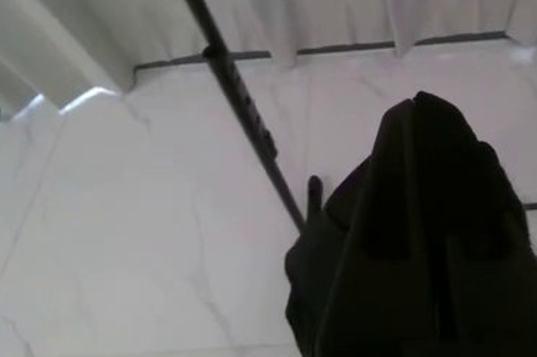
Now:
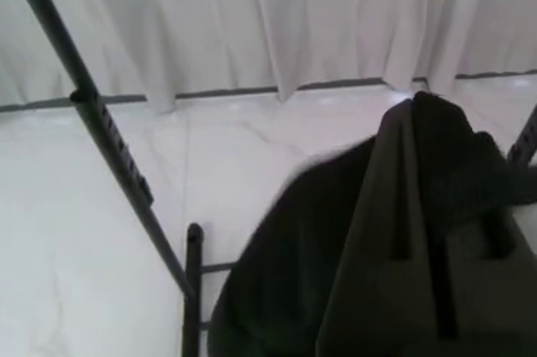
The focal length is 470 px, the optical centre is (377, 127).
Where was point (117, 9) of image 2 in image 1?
out of view
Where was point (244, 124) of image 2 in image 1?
[362, 80]
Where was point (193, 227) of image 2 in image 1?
[313, 179]
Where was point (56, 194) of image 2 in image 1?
[196, 142]
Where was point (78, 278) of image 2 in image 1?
[215, 219]
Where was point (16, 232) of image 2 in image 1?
[166, 175]
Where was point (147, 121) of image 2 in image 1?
[271, 76]
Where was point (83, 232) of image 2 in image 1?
[219, 178]
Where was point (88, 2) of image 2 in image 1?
out of view
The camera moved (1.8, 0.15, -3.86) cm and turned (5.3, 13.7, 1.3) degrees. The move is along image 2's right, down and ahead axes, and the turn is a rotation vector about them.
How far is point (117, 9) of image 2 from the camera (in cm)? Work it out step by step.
Same point in image 1: out of view, so can't triangulate
Depth ~ 124.7 cm
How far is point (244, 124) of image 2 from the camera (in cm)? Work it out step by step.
Same point in image 1: (362, 80)
Lens distortion: small
With the camera's turn undone = (362, 80) rotated by (-5.3, -13.7, -1.3) degrees = (246, 125)
Disparity in x = 246 - 244 = 2 px, too small to triangulate
Depth ~ 152.9 cm
